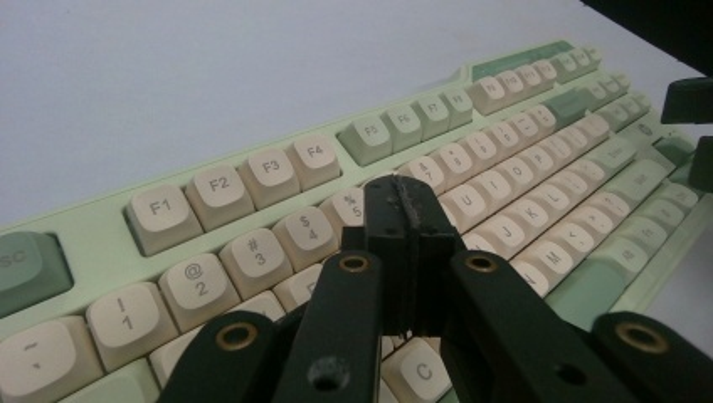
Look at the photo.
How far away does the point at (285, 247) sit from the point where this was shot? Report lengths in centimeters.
Estimated at 11.9 cm.
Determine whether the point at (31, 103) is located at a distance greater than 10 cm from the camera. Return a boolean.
True
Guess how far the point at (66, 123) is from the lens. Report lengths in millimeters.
It's about 169 mm away.
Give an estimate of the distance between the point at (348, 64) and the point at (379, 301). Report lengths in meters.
Around 0.220 m.
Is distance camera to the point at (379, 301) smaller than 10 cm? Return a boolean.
True
